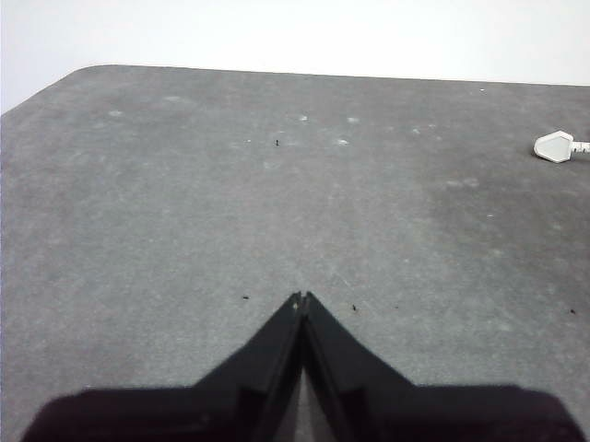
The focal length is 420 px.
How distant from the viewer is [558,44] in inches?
26.54

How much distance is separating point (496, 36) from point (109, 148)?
0.600 m

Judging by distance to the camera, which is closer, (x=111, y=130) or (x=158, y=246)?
(x=158, y=246)

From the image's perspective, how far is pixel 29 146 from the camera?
446 mm

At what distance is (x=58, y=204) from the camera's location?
360 millimetres

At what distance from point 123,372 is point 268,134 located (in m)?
0.330

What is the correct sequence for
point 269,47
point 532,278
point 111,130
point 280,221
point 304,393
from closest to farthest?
1. point 304,393
2. point 532,278
3. point 280,221
4. point 111,130
5. point 269,47

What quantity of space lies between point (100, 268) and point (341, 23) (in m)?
0.541

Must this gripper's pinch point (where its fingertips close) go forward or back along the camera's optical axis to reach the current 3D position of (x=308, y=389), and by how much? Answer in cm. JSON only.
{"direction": "forward", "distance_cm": 9.5}

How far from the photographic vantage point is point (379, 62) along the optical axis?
695 millimetres

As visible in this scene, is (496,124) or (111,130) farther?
(496,124)

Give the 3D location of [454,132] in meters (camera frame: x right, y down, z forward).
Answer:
(0.189, -0.112, 0.523)

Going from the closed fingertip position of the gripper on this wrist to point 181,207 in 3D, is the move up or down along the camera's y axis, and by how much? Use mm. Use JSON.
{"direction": "up", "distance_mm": 39}

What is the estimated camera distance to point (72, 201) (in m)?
0.364

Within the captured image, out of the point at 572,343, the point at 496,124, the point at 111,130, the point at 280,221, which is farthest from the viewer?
the point at 496,124

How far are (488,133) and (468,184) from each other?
0.473ft

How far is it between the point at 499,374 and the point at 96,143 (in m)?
0.437

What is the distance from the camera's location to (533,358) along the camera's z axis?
0.248 metres

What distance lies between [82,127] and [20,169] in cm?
10.5

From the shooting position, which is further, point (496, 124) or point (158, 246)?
point (496, 124)

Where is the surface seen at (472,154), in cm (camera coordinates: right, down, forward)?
(19.2, -7.6, 47.2)

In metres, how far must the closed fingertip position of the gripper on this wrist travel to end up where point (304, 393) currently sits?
0.113

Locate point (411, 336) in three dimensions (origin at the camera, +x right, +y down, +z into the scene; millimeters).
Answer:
(67, 71, 258)

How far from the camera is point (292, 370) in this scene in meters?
0.104

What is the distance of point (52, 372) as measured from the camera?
229 millimetres

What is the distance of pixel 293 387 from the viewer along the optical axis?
0.354 ft

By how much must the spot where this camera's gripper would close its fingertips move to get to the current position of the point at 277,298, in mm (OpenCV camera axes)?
(-16, 25, 146)
